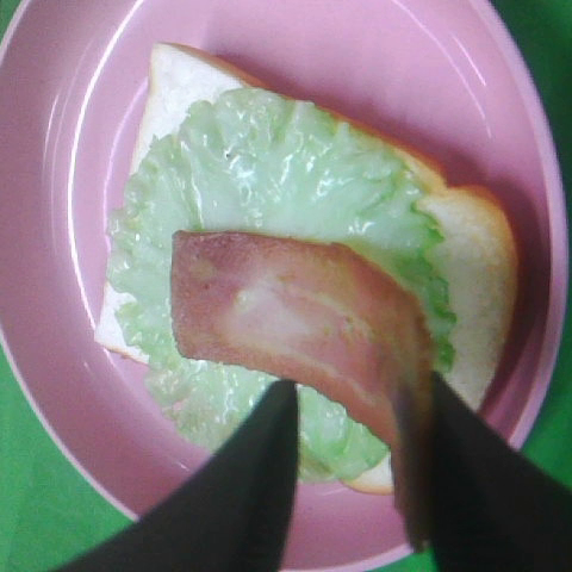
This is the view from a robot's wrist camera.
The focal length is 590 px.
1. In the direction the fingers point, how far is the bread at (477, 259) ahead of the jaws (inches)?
1.4
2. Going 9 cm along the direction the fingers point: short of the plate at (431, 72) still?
no
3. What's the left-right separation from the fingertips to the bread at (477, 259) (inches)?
right: 1.3
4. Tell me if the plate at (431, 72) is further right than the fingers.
yes
